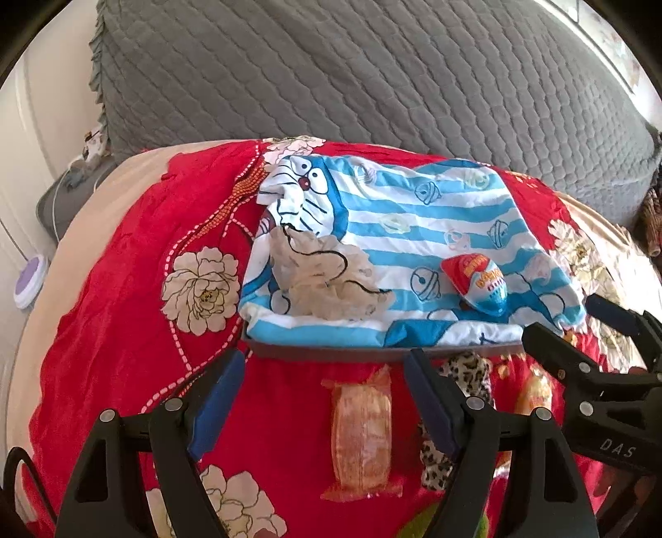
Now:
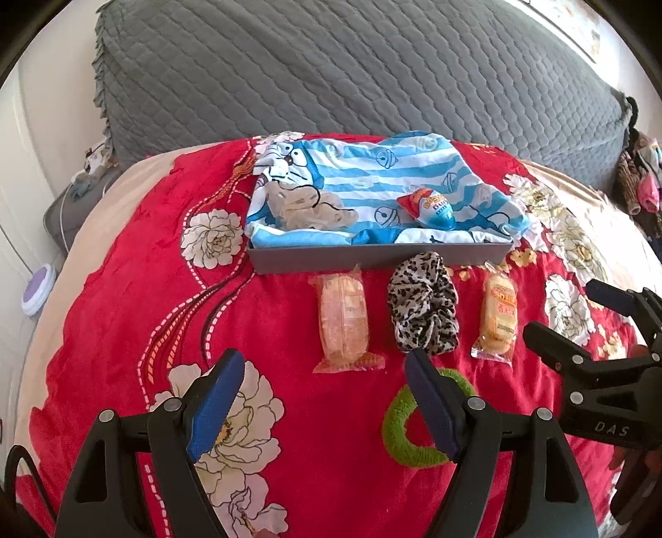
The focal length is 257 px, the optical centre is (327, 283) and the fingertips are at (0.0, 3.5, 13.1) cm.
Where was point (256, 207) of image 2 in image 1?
[257, 269]
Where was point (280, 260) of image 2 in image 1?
[286, 353]
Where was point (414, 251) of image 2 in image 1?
[457, 352]
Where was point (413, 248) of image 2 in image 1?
[458, 350]
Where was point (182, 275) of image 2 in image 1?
[162, 343]
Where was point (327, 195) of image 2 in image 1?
[354, 256]
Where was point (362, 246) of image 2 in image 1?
[397, 350]
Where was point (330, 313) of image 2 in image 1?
[348, 440]
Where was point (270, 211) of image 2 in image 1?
[275, 279]
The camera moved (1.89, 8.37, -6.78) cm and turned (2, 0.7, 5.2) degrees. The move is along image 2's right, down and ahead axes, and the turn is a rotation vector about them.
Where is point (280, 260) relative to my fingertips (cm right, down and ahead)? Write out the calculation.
Same point in image 1: (286, 353)
Lens distortion: small
Without the rotation = (286, 353) rotated by (-2, -0.7, -5.2) degrees = (289, 366)
Disparity in y = 366 - 260 = 106 px
Pixels from centre = 366 - 283 = 83 px
Depth = (focal length * move down - pixels from centre * move ahead) / disparity = (257 * 8.37 - 83 * (-6.78)) / 106 = (2151.09 - (-562.74)) / 106 = 2713.83 / 106 = 25.6 cm
Right of the camera = (x - centre x) * depth / focal length = (280 - 327) * 25.6 / 257 = -4.7 cm
Down from the camera = (y - centre y) * depth / focal length = (260 - 283) * 25.6 / 257 = -2.3 cm
From the fingertips = (right, down, depth) - fingertips = (-4.7, -2.3, 25.6) - (0.0, 3.5, 13.1) = (-4.7, -5.8, 12.5) cm
Between the fingers? no
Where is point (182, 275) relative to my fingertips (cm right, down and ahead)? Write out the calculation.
Same point in image 1: (162, 343)
Lens distortion: too large to triangulate
Estimated depth ≈ 25.6 cm
Right of the camera ≈ -16.4 cm
Down from the camera ≈ -0.9 cm
From the fingertips = (right, down, depth) - fingertips = (-16.4, -0.9, 25.6) - (0.0, 3.5, 13.1) = (-16.4, -4.4, 12.5) cm
Between the fingers? no
